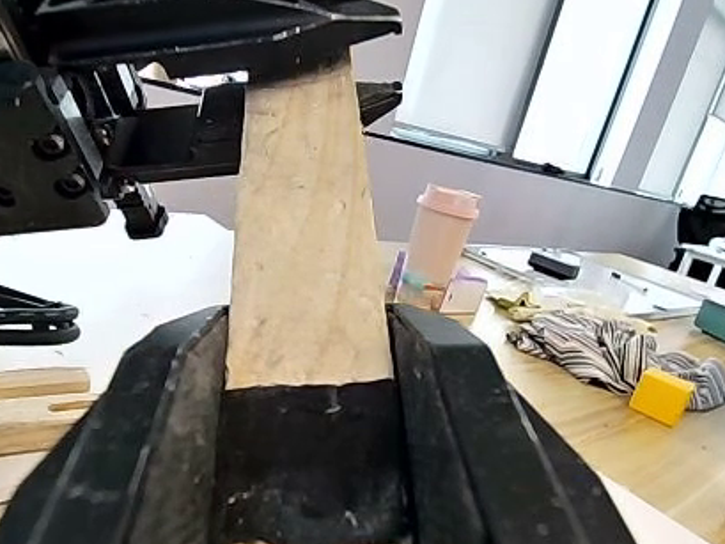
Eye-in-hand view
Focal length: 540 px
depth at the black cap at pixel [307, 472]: 0.078 m
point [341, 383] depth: 0.088 m
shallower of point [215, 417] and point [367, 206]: Point [215, 417]
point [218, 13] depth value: 0.138 m
